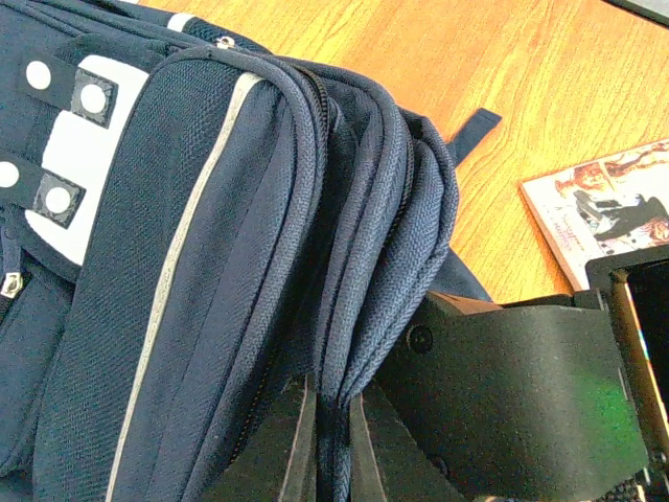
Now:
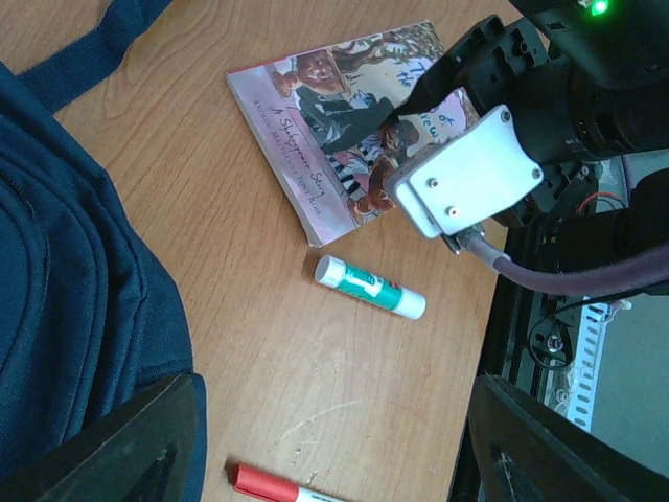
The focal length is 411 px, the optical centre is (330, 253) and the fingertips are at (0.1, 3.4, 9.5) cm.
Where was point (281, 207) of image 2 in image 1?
[557, 274]
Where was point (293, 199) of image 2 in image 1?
[566, 267]
